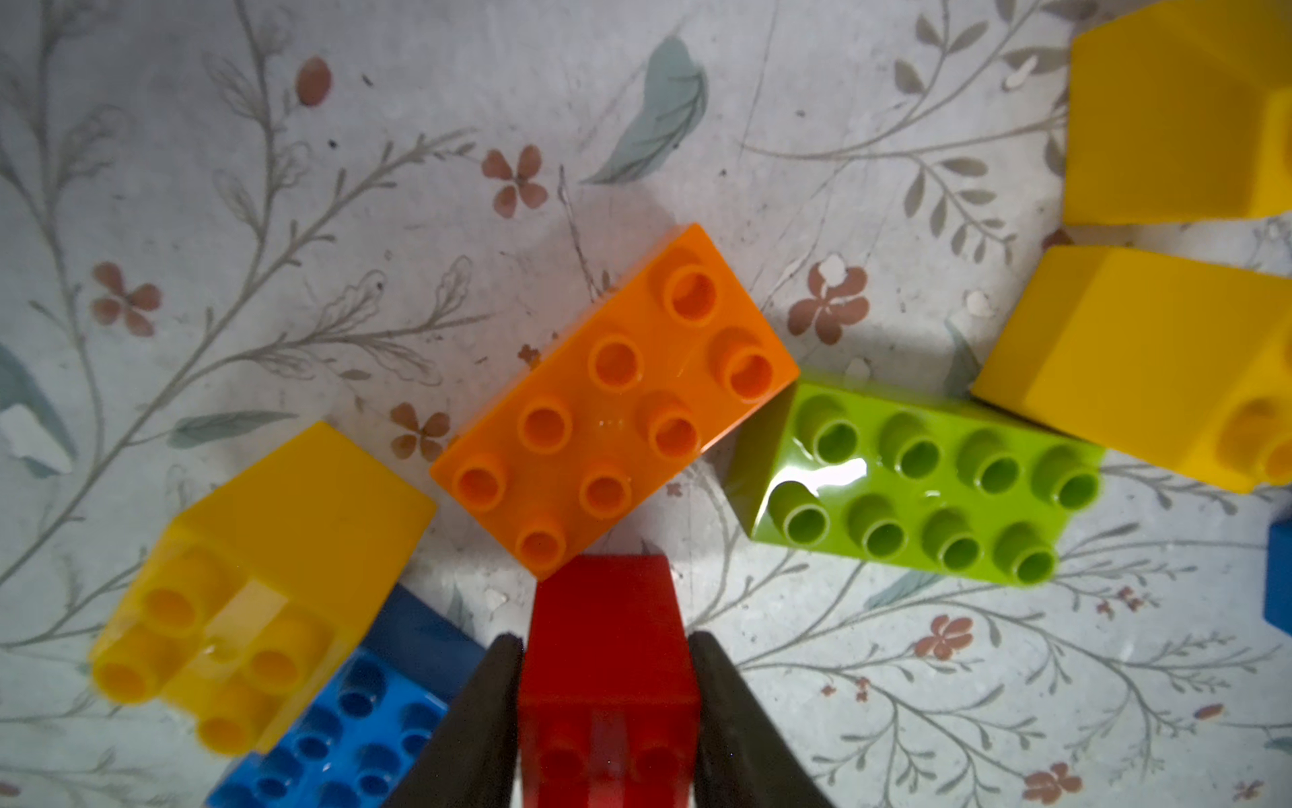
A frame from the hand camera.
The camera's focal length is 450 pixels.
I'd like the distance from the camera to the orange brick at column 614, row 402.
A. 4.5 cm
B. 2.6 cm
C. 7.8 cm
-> C
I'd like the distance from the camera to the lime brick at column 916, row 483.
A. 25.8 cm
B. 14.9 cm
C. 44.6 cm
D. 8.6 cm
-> D
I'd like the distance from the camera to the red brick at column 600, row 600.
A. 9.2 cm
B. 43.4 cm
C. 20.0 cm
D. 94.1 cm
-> A
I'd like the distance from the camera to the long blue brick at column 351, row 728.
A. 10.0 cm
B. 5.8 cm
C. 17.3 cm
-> A
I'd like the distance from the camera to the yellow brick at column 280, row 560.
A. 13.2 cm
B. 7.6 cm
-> B
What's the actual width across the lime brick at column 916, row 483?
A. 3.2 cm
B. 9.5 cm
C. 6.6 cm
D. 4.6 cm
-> A
